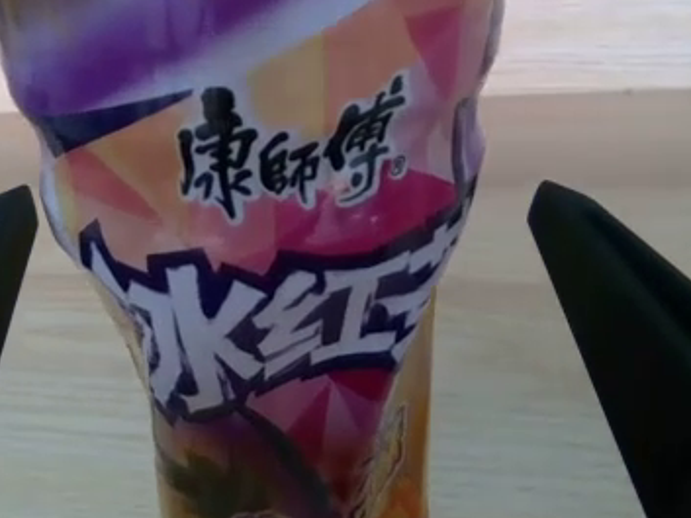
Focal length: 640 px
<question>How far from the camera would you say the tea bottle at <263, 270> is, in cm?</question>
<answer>6.4cm</answer>
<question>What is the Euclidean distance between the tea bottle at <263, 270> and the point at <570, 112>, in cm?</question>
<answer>40.9cm</answer>
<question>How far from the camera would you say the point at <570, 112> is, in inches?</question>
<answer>17.0in</answer>
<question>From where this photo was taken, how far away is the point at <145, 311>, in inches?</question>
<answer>2.7in</answer>
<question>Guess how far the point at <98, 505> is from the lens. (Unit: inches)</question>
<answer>7.8in</answer>
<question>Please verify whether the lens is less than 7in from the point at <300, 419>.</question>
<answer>Yes</answer>
